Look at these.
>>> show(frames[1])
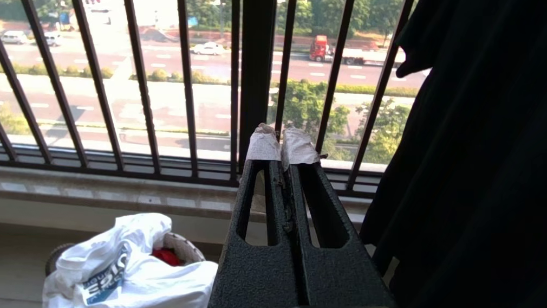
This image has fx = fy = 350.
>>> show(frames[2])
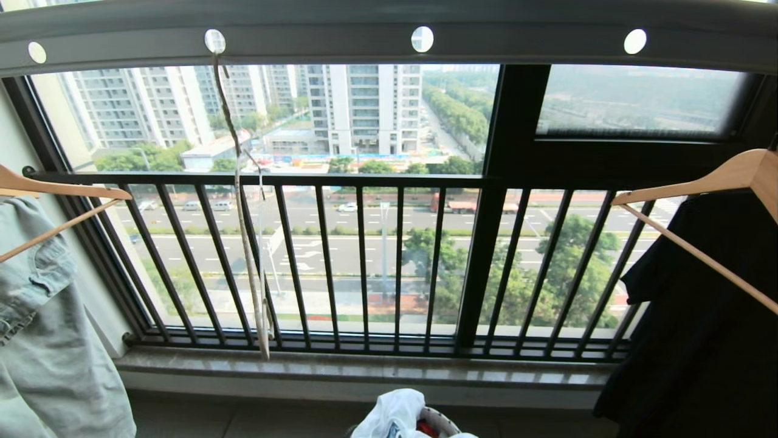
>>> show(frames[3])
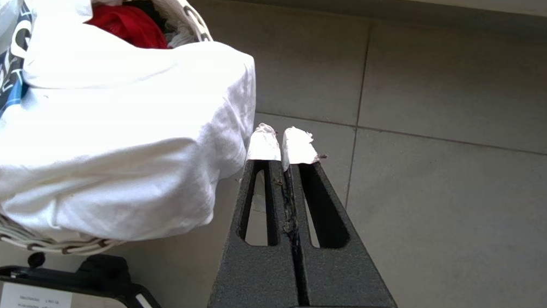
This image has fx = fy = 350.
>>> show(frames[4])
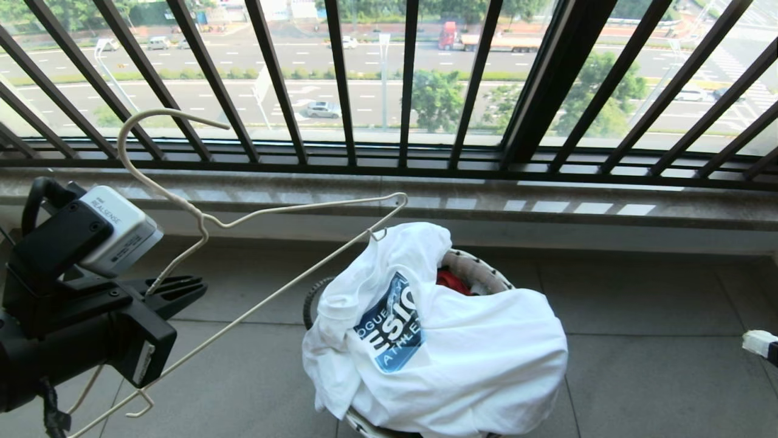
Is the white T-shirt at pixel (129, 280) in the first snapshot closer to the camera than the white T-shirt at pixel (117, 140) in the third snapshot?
nope

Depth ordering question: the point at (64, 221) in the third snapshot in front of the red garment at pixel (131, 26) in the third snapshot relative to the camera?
yep

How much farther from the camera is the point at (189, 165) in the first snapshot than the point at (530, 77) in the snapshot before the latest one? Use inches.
19.0

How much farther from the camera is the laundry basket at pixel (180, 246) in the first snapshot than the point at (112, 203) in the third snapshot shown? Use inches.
25.5

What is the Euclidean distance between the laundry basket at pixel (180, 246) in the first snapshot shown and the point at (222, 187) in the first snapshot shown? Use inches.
12.1

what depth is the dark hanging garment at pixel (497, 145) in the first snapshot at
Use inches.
15.3

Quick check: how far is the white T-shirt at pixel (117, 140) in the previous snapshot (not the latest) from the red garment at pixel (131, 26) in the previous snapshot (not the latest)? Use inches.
7.7

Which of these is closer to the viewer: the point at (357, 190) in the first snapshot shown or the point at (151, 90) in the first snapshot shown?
point at (151, 90) in the first snapshot shown

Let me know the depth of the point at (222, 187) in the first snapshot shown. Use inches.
48.3

